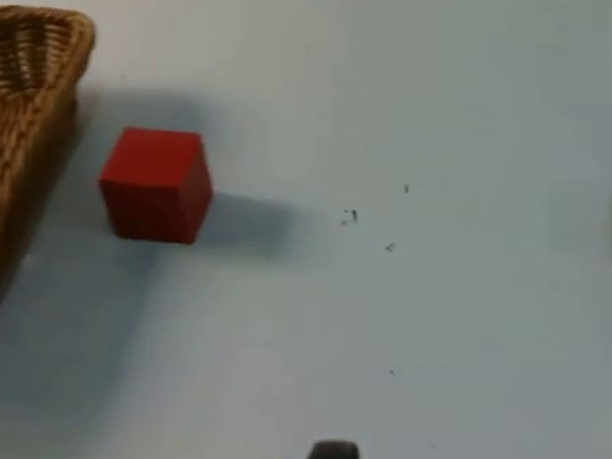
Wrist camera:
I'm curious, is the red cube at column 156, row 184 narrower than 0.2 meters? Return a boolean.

true

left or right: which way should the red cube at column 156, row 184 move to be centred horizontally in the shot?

right

